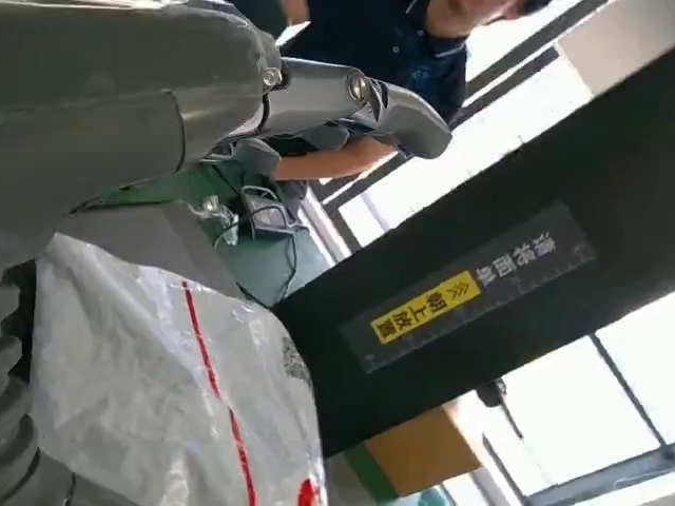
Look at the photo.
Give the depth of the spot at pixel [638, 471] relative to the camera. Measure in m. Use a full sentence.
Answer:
Relative to the camera, the spot at pixel [638, 471] sits at a depth of 2.644 meters.
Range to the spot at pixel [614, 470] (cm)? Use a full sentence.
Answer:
The camera sees the spot at pixel [614, 470] at a depth of 270.7 centimeters.
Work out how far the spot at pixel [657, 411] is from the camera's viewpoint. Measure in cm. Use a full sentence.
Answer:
Looking through the camera, the spot at pixel [657, 411] is about 256.9 centimeters away.
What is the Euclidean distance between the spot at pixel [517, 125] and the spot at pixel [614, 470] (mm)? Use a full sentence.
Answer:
Taking depth into account, the spot at pixel [517, 125] and the spot at pixel [614, 470] are 2158 millimeters apart.
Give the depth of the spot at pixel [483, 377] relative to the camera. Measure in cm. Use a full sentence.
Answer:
From the viewpoint of this photo, the spot at pixel [483, 377] is 37.7 centimeters away.
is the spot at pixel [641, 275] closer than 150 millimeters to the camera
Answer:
nope
